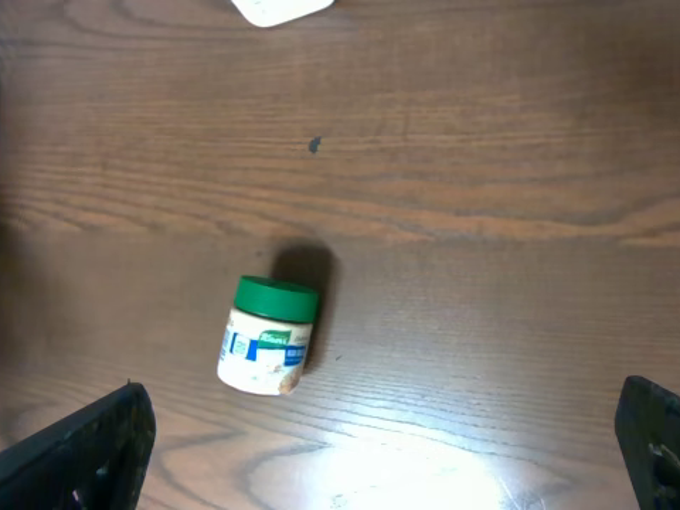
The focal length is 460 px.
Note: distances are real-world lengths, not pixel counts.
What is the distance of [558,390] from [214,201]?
1.133ft

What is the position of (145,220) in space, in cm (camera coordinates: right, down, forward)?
(-19.6, -3.5, 48.2)

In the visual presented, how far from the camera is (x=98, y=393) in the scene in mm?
488

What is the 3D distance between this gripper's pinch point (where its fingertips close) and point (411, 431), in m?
0.303

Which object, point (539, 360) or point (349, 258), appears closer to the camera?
point (539, 360)

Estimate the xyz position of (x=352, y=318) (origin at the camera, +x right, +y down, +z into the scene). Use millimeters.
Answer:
(11, 54, 397)

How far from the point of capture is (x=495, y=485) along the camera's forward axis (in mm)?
347

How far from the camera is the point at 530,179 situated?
352 mm

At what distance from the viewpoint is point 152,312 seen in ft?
1.544

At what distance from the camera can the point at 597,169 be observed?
335 mm

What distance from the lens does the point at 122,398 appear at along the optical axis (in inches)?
3.55

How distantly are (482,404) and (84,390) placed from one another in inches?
15.80

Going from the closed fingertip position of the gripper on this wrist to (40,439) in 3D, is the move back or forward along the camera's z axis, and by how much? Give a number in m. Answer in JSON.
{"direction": "back", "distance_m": 0.020}

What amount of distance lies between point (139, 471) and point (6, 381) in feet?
1.815

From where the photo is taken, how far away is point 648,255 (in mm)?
319

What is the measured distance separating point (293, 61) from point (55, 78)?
296 mm

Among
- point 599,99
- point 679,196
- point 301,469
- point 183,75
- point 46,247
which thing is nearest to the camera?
point 679,196

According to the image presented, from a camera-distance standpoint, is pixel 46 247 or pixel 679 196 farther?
pixel 46 247

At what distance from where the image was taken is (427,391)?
14.58 inches

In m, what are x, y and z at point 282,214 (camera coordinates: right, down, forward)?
(-0.051, -0.037, 0.427)

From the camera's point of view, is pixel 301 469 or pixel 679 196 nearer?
pixel 679 196

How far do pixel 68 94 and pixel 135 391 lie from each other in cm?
54.7

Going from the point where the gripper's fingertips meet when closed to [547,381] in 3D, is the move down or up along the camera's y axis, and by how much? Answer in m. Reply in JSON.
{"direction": "down", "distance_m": 0.062}

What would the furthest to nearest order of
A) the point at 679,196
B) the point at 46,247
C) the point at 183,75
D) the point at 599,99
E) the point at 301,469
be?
the point at 46,247 → the point at 183,75 → the point at 301,469 → the point at 599,99 → the point at 679,196

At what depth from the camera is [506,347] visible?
0.351 meters

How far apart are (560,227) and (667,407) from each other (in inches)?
11.58

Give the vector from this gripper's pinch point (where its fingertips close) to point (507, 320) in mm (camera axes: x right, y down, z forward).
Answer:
(125, 17, 257)
